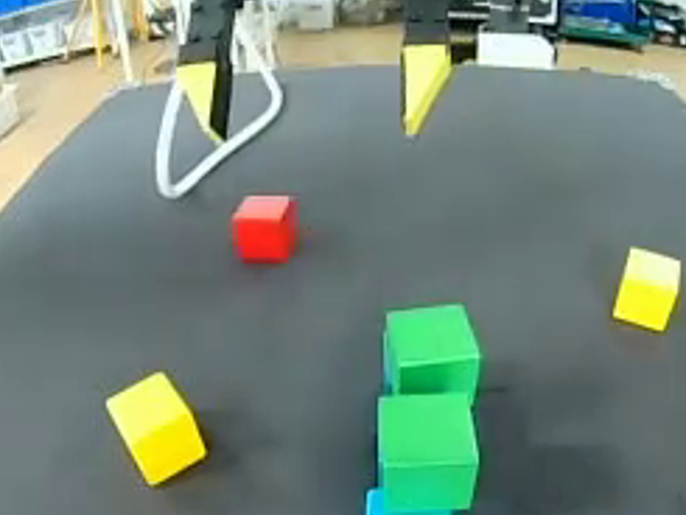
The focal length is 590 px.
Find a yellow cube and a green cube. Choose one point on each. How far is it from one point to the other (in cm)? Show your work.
Yellow cube: at (149, 412), depth ≈ 22.6 cm
Green cube: at (424, 429), depth ≈ 18.6 cm
Gap across the image ≈ 11.1 cm
Depth gap = 22.6 - 18.6 = 4.0 cm
Straight-line distance = √(gap across the image² + depth gap²) = √(11.1² + 4.0²) = 11.8 cm
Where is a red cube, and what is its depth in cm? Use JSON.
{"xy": [267, 216], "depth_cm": 33.8}
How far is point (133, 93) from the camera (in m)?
0.61
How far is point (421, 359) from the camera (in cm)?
21.0
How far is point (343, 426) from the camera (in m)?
0.26
